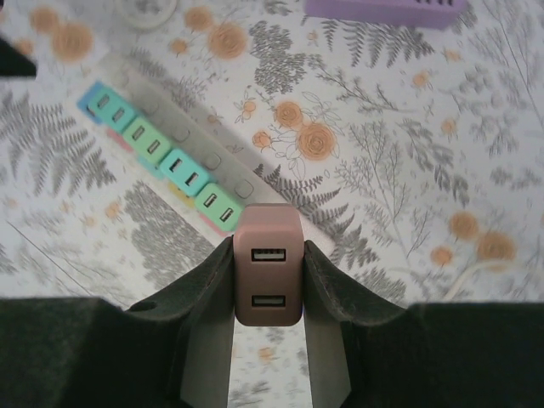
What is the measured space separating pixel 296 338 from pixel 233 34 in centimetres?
35.9

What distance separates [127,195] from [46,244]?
0.101m

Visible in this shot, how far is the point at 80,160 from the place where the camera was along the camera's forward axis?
0.358m

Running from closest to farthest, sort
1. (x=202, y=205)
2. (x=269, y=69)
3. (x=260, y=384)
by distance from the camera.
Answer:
(x=202, y=205) → (x=260, y=384) → (x=269, y=69)

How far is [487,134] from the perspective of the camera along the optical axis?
13.79 inches

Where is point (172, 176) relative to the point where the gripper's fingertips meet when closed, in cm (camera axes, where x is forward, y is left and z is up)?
(12.9, 8.2, 4.1)

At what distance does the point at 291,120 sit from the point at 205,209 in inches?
5.72

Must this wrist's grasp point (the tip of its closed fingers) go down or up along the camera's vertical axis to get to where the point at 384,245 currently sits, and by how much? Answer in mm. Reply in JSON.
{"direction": "down", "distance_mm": 25}

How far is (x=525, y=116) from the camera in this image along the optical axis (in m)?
0.351

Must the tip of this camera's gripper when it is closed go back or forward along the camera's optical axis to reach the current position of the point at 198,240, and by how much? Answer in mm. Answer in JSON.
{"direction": "forward", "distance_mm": 200}

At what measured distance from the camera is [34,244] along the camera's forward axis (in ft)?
1.158

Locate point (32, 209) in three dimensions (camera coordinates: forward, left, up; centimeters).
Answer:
(35.6, 25.9, -0.7)

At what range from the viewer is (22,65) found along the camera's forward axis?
23.7cm

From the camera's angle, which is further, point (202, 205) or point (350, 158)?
point (350, 158)

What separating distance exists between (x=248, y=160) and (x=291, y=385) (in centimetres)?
23.4

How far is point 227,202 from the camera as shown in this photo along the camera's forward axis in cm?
27.4

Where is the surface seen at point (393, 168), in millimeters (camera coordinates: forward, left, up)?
(350, -125, 36)

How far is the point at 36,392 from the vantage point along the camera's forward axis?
0.030 metres

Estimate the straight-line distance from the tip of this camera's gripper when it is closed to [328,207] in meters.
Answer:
0.208

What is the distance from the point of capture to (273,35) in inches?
14.31

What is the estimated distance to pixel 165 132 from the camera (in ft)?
1.073

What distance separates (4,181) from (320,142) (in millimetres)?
344

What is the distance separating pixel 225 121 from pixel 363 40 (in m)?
0.173

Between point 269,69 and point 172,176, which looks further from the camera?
point 269,69

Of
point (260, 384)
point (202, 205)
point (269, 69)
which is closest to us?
point (202, 205)

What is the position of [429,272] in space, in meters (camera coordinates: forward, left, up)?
(0.341, -0.160, -0.072)
